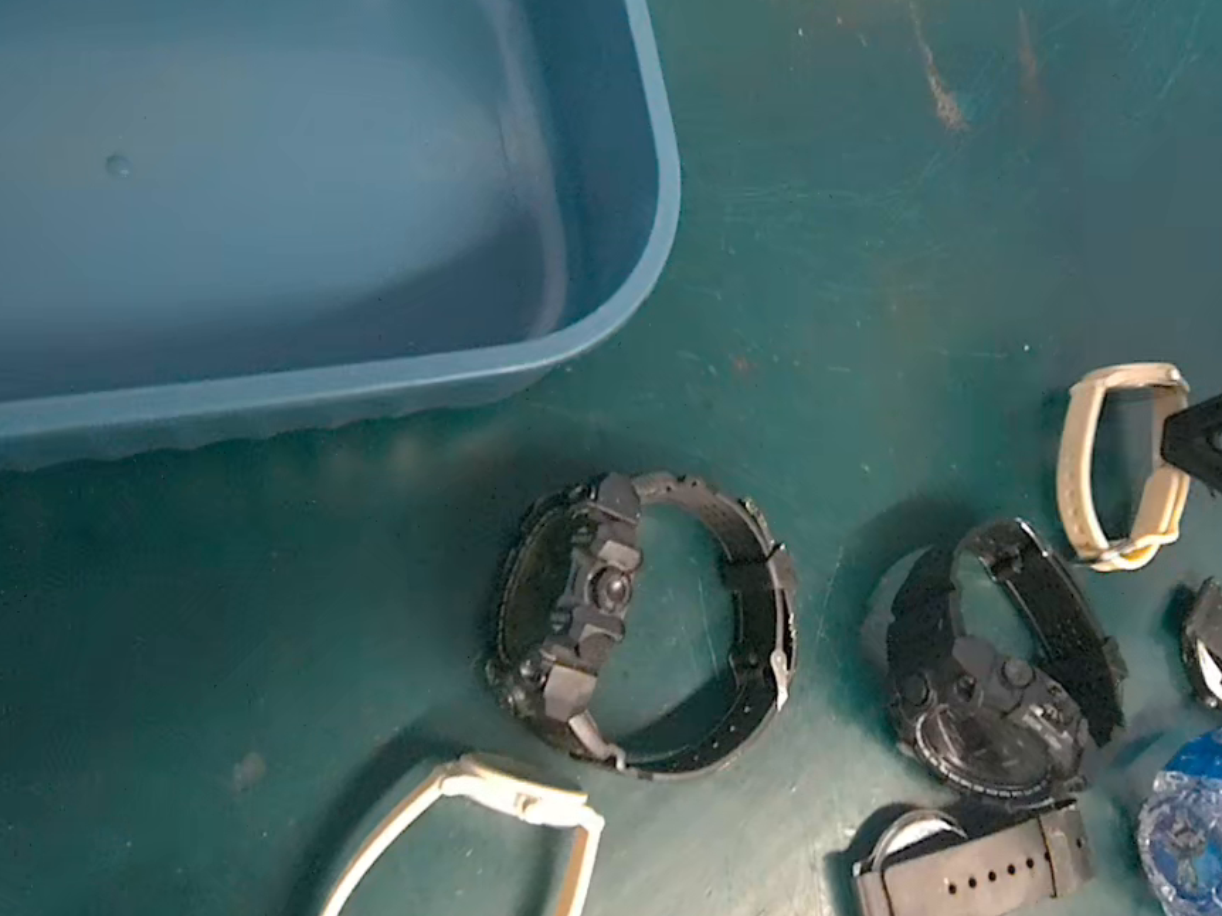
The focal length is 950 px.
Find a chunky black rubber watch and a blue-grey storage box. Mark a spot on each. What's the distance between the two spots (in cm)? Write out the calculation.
Chunky black rubber watch: pixel (574, 560), depth ≈ 21.5 cm
Blue-grey storage box: pixel (36, 47), depth ≈ 23.2 cm
Difference in the image plane ≈ 17.7 cm
Depth difference = 23.2 − 21.5 = 1.7 cm
Total distance = √(difference in the image plane² + depth difference²) = √(17.7² + 1.7²) = 17.8 cm
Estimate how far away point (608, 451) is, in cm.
27.0
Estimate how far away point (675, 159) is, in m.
0.225
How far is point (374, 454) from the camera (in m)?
0.245
